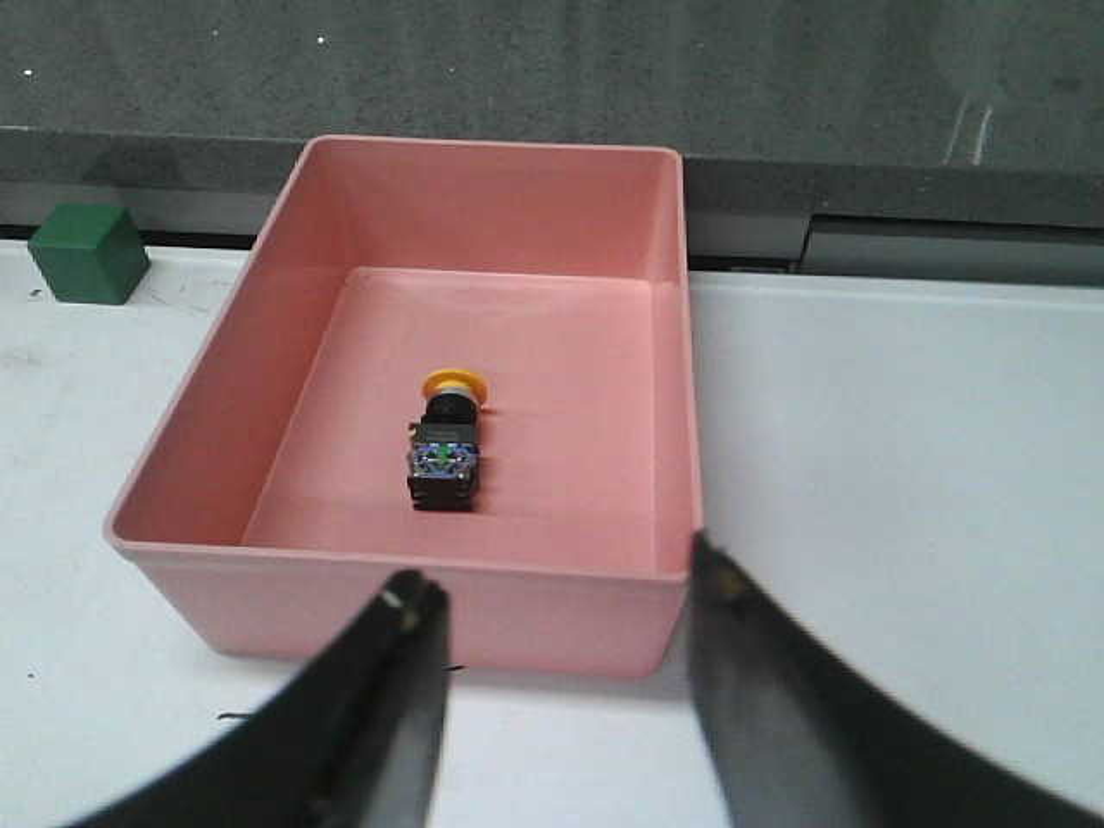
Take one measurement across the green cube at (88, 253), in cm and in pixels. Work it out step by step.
Actual span ≈ 6.5 cm
Edges: (86, 303), (91, 206)
Span in the image = sqrt((91 - 86)^2 + (303 - 206)^2) = 97 px
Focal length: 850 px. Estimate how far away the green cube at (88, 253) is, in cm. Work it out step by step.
Distance = focal length * actual span / span in the image = 850 * 6.5 / 97 = 57.0 cm
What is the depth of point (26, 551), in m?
0.45
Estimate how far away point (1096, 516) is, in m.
0.47
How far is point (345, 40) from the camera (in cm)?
66.3
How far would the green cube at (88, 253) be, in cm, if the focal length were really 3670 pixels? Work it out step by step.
Distance = focal length * actual span / span in the image = 3670 * 6.5 / 97 = 245.9 cm
